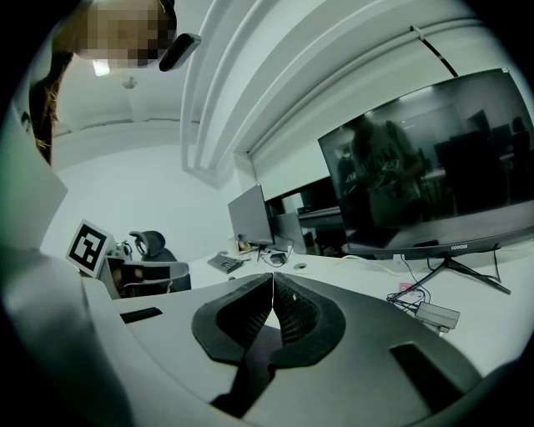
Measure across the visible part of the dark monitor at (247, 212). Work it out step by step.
Physical size ≈ 34.8 cm
Edges: (243, 194), (255, 243)
Size in the image = √((255 - 243)² + (243 - 194)²) = 50 px
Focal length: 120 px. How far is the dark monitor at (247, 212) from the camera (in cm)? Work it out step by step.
Depth = focal length · physical size / size in the image = 120 · 34.8 / 50 = 83.5 cm
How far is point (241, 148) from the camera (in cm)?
120.7
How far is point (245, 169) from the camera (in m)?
1.293
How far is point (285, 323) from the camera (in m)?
0.081
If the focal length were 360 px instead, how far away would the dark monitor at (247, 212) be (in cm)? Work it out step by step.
Depth = focal length · physical size / size in the image = 360 · 34.8 / 50 = 250.6 cm
